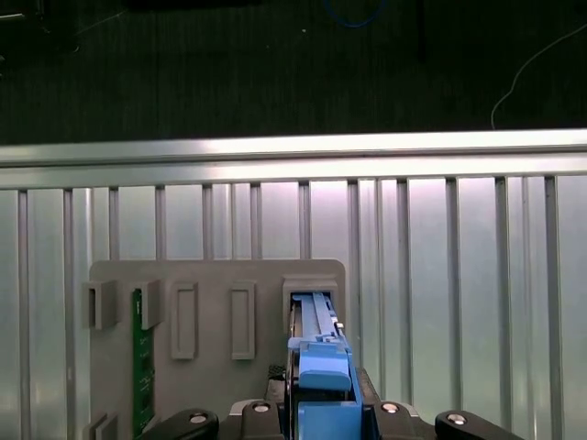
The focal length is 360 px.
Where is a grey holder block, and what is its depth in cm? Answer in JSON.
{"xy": [243, 289], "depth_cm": 28.0}
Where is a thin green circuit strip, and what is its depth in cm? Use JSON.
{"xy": [143, 367], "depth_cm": 27.5}
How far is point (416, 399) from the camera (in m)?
0.292
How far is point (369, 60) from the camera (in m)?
1.054
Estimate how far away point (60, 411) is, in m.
0.299
